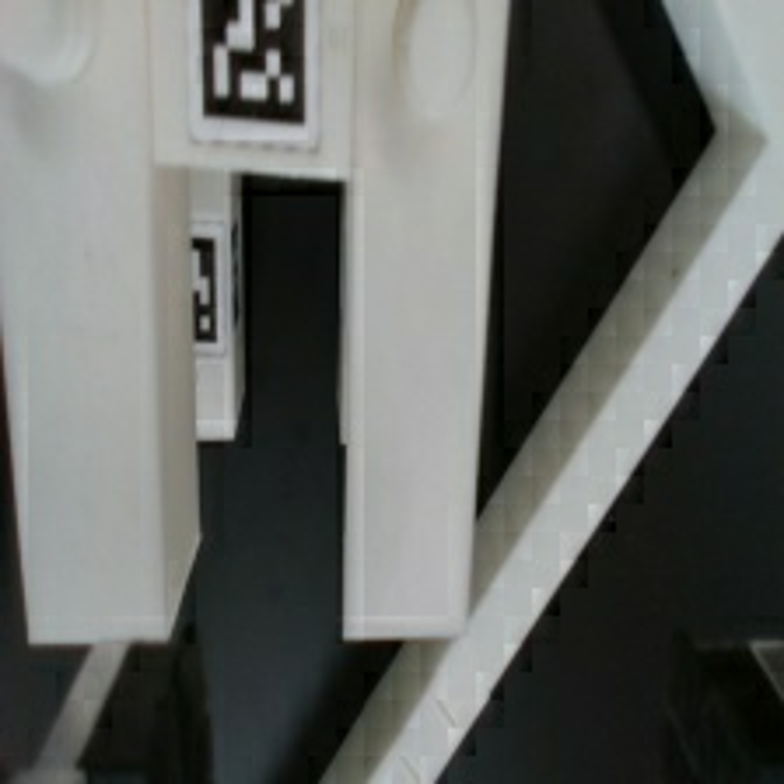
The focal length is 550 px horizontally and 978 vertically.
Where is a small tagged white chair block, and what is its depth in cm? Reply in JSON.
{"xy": [421, 215], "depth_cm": 11.5}
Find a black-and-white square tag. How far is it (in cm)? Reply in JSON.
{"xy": [253, 64], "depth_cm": 10.9}
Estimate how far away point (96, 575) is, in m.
0.122
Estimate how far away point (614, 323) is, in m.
0.223
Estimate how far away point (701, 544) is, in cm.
25.6
